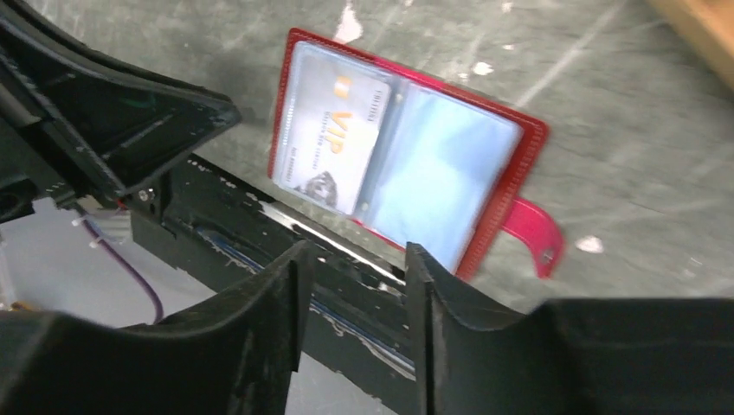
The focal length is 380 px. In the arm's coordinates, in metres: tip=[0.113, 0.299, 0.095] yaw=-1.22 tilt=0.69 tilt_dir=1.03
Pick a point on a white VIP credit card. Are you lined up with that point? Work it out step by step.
White VIP credit card: pixel (340, 95)
Where the gripper would land if it went straight down: (428, 196)
Offset right in the image ≈ -0.053 m
Offset up in the image ≈ 0.054 m
Image right, in the arm's axes = (cos(yaw), sin(yaw)) = (cos(-1.22), sin(-1.22)) = (0.344, -0.939)
Image up, in the arm's axes = (-sin(yaw), cos(yaw)) = (0.939, 0.344)
Move = offset right · image right + offset up · image up = -0.053 · (0.344, -0.939) + 0.054 · (0.939, 0.344) = (0.032, 0.068) m
New position = tip + move = (0.113, 0.299) + (0.032, 0.068) = (0.145, 0.367) m
Length of the move = √(0.032² + 0.068²) = 0.075 m
Lined up (within 0.02 m)? 0.075 ≥ 0.02, so no
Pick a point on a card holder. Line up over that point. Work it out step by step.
Card holder: pixel (408, 155)
Where the gripper would land if it went straight down: (428, 196)
Offset right in the image ≈ -0.012 m
Offset up in the image ≈ 0.022 m
Image right, in the arm's axes = (cos(yaw), sin(yaw)) = (cos(-1.22), sin(-1.22)) = (0.344, -0.939)
Image up, in the arm's axes = (-sin(yaw), cos(yaw)) = (0.939, 0.344)
Move = offset right · image right + offset up · image up = -0.012 · (0.344, -0.939) + 0.022 · (0.939, 0.344) = (0.017, 0.019) m
New position = tip + move = (0.113, 0.299) + (0.017, 0.019) = (0.130, 0.318) m
Length of the move = √(0.017² + 0.019²) = 0.025 m
Lined up before moving (within 0.02 m)? 0.025 ≥ 0.02, so no
